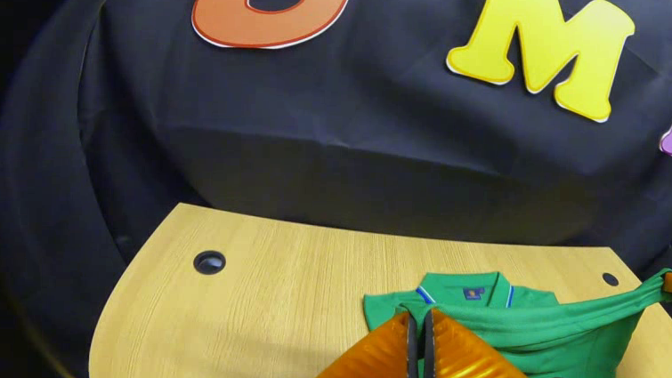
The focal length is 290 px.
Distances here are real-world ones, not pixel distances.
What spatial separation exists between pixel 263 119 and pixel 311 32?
15.9 cm

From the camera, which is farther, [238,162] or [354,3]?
[238,162]

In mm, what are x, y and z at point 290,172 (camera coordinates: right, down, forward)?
(-75, -31, 461)

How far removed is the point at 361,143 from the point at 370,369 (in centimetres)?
36.9

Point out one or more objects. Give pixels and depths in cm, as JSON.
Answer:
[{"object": "green short-sleeved polo shirt", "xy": [533, 323], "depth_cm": 14.2}, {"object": "pale wooden table", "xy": [256, 318], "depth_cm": 32.0}]

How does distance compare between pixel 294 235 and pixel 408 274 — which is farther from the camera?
pixel 294 235

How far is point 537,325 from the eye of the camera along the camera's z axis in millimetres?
141

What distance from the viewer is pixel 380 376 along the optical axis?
7.9cm

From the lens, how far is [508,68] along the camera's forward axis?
1.066 feet

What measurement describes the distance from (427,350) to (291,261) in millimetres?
353

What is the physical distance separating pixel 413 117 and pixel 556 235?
43.9 cm

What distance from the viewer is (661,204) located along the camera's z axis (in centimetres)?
36.9

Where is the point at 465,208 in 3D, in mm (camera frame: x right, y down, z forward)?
(226, 39, 463)

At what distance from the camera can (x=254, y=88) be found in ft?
1.29

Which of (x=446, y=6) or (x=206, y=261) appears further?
(x=206, y=261)

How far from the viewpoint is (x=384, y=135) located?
1.343ft

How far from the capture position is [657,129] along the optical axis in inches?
10.97

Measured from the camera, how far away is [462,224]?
0.48 m
